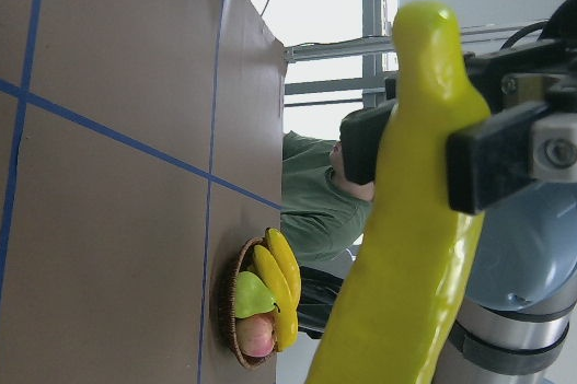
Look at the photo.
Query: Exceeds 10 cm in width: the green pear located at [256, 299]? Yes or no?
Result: No.
